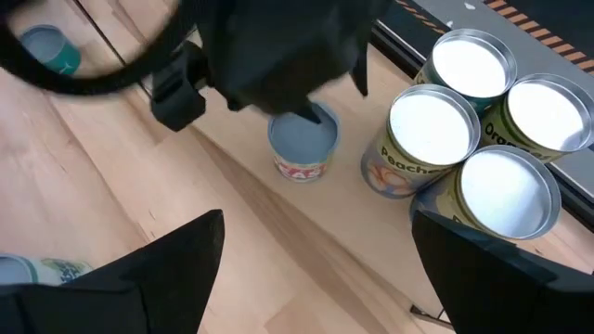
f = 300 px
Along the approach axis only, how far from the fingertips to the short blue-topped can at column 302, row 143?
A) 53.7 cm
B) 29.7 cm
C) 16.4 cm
C)

